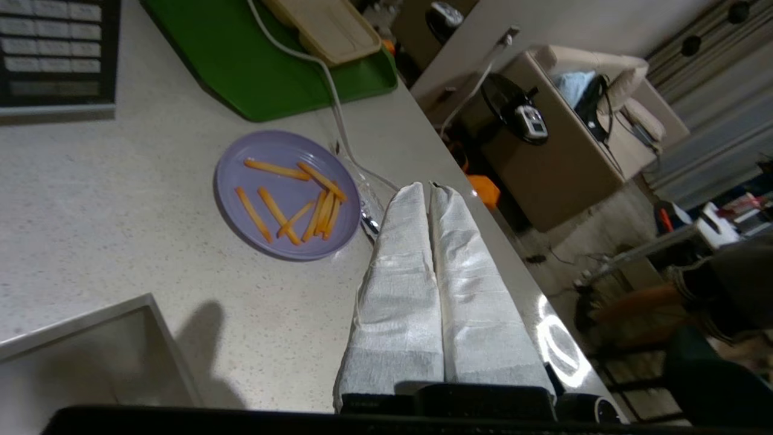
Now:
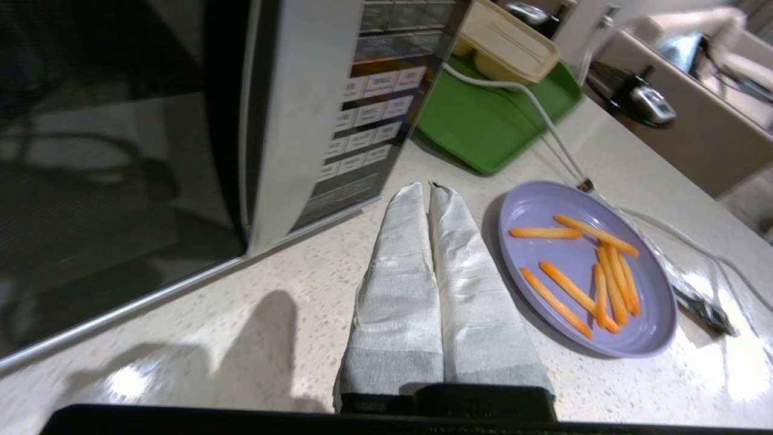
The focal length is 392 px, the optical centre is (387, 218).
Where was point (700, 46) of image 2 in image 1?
[599, 84]
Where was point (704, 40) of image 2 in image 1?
[603, 79]
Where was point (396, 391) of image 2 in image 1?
on the gripper
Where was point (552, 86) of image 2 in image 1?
[374, 72]
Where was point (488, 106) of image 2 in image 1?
[292, 70]
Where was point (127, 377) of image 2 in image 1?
out of view
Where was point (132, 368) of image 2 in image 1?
out of view
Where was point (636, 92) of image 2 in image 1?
[519, 108]
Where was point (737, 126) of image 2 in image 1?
[592, 157]
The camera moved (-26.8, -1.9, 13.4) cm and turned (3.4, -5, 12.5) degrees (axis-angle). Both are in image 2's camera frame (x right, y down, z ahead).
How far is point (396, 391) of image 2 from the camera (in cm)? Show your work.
Match in image 1: it moves with the camera, so can't triangulate
Estimated depth: about 7.0 cm
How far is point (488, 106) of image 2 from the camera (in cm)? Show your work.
Match in image 1: (292, 70)
Lens distortion: small
Without the rotation = (292, 70) rotated by (-3.4, 5, -12.5) degrees = (303, 118)
Shift in x = 303 - 488 = -185 px
Pixels from centre = 303 - 387 = -84 px
Depth = (focal length * move right - pixels from centre * move ahead) / shift = (392 * (-26.8) - (-84) * 13.4) / (-185) = (-10505.6 - (-1125.6)) / (-185) = -9380 / (-185) = 50.7 cm
